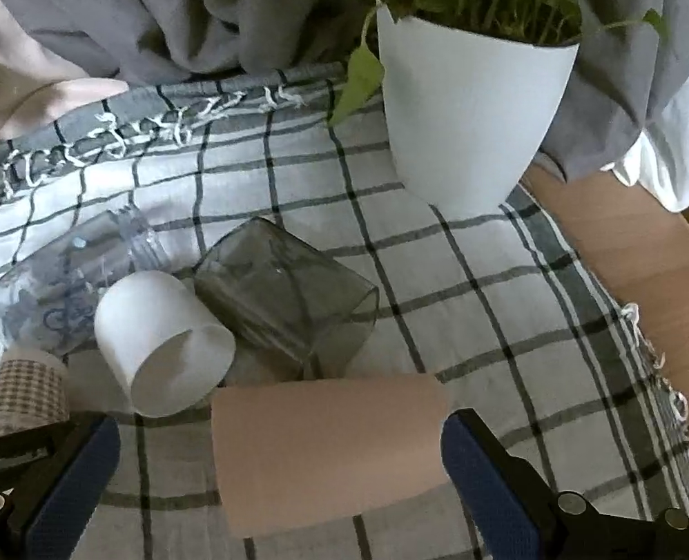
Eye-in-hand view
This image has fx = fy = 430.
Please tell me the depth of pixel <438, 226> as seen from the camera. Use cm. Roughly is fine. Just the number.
32
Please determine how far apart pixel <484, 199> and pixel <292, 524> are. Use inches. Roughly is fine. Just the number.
10
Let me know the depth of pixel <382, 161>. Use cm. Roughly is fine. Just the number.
36
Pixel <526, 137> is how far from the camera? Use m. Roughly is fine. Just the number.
0.26
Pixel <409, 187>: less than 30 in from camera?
Yes
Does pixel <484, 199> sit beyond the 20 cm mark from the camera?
Yes
